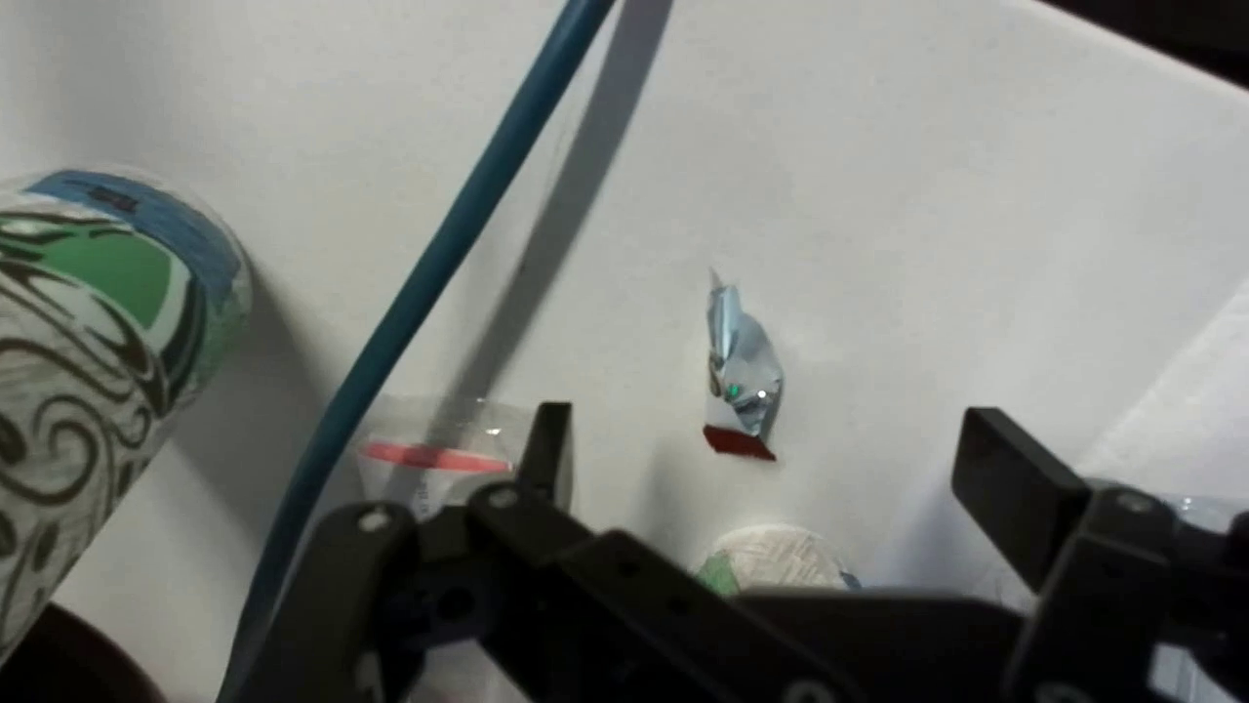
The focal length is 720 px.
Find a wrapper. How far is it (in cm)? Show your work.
Position in the image: (746, 376)
Opposite edges: (707, 364), (780, 366)
Apparent size = √((780 - 707)² + (366 - 364)²) = 73 px
Physical size ≈ 2.1 cm
Depth = focal length · physical size / apparent size = 720 · 2.1 / 73 = 20.7 cm
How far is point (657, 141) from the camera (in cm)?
17.0
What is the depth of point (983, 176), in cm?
17.3
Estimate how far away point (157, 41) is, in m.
0.161
